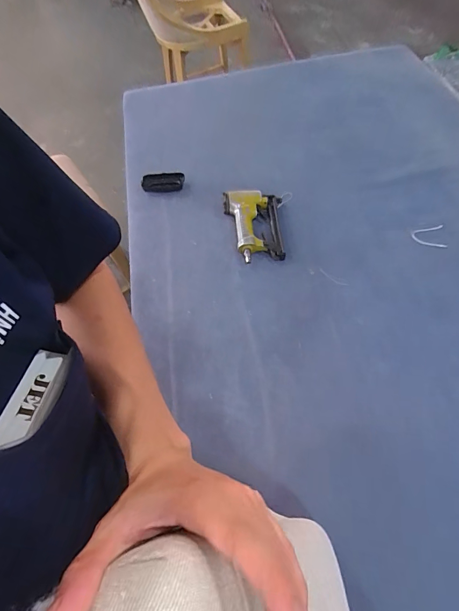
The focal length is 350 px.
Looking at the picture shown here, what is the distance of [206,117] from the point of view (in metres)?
1.227

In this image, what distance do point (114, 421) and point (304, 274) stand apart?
1.772ft

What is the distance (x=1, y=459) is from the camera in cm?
18.4

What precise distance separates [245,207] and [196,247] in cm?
14.8

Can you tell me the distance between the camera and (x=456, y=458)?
548 mm

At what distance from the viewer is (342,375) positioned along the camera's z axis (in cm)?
62.5

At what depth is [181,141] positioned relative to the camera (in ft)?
4.273

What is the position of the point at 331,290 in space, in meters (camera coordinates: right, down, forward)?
(0.207, -0.030, 0.712)

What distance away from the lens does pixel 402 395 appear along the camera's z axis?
0.605m

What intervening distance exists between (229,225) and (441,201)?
1.746ft

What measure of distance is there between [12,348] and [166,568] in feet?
0.440

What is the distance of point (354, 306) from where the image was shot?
688 millimetres

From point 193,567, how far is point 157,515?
0.039 meters

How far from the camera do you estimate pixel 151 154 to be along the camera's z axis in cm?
136.1

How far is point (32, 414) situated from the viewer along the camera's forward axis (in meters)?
0.190

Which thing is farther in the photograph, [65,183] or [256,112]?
[256,112]

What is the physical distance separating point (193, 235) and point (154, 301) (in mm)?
193

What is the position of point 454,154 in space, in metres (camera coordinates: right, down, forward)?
(0.629, -0.420, 0.975)

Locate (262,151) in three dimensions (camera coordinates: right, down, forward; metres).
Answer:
(0.107, -0.501, 1.137)

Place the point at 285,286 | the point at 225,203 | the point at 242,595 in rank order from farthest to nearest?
the point at 225,203 > the point at 285,286 > the point at 242,595

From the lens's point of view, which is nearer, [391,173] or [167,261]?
[167,261]

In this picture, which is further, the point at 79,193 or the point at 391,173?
the point at 391,173

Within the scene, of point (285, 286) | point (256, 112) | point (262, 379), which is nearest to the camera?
point (262, 379)
